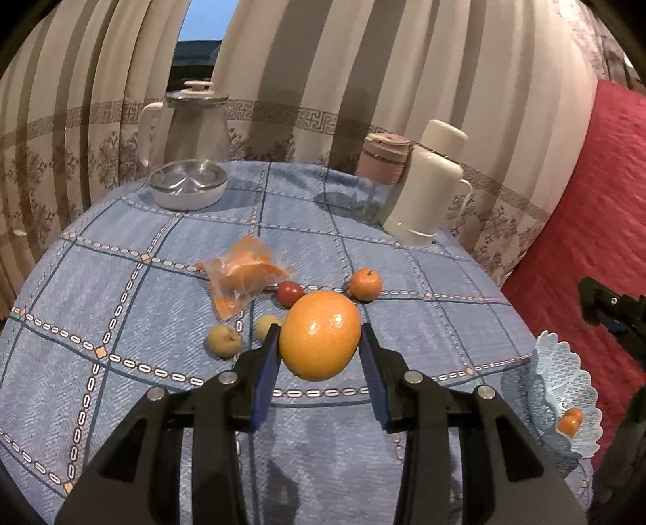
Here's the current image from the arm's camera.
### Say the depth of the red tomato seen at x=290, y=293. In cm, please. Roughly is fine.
Approx. 25 centimeters.

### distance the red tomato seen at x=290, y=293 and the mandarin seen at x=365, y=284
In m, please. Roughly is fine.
Approx. 0.09 meters.

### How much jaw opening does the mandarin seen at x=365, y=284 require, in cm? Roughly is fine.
Approx. 4 centimeters.

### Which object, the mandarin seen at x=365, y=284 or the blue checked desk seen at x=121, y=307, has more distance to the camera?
The mandarin.

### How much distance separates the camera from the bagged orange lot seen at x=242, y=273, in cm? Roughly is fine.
Approx. 23 centimeters.

